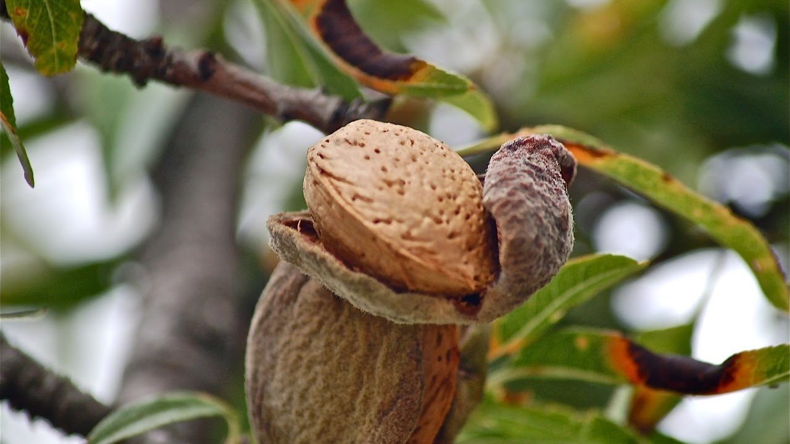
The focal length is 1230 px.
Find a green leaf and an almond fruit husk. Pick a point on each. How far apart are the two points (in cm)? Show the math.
Green leaf: at (559, 298), depth ≈ 20.3 cm
Almond fruit husk: at (344, 370), depth ≈ 16.3 cm
Difference in the image plane ≈ 3.5 cm
Depth difference = 20.3 - 16.3 = 4.0 cm
Straight-line distance = √(difference in the image plane² + depth difference²) = √(3.5² + 4.0²) = 5.3 cm
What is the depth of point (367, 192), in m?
0.149
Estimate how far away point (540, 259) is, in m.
0.146
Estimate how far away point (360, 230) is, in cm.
14.8
